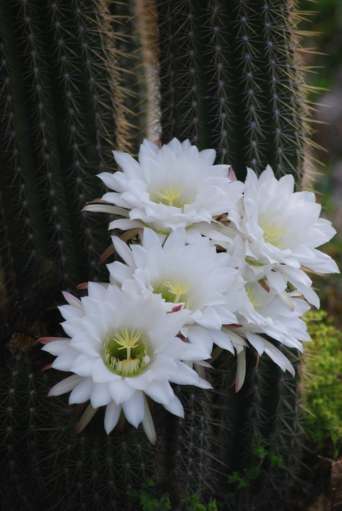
How far from the camera would you say the white petal at (x=148, y=422) is? Roughly is fine.
=> approximately 0.68m
If you stretched a string from the cluster of white blossoms at (x=189, y=281) straight to the green flower center at (x=126, y=352), how long would it be? Roughly is fine.
=> approximately 0.09m
What is the Euclidean distance between the white petal at (x=148, y=422) and the spot at (x=129, y=224)? Roughly is fine.
=> approximately 0.18m
The green flower center at (x=126, y=352) is how far from the camera? Roughly is fine.
=> approximately 0.69m
What's the distance between the spot at (x=249, y=248) and the spot at (x=10, y=35)? Roughly is fine.
=> approximately 0.37m
Looking at this photo, what's the depth of the cluster of white blossoms at (x=189, y=281)? Roughly is fine.
=> approximately 0.69m
